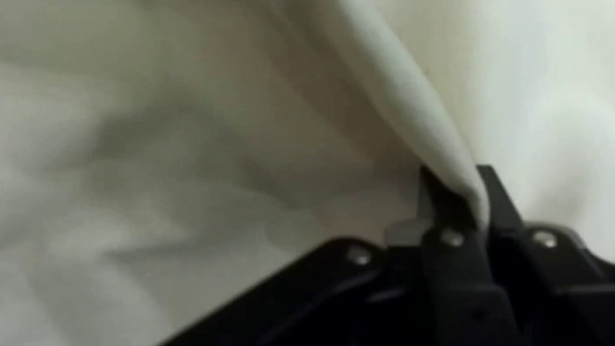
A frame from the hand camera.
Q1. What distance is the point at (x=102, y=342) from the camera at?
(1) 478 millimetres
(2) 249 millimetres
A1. (2) 249 millimetres

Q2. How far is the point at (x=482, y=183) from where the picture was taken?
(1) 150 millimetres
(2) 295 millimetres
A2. (1) 150 millimetres

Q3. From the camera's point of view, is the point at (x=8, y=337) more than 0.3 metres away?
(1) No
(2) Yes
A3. (1) No

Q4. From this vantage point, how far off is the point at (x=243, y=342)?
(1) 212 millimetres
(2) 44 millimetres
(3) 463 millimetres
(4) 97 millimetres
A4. (4) 97 millimetres

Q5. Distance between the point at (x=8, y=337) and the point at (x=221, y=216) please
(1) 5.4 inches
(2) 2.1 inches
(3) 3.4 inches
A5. (3) 3.4 inches

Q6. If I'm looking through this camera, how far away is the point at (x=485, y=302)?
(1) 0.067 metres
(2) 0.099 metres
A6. (2) 0.099 metres

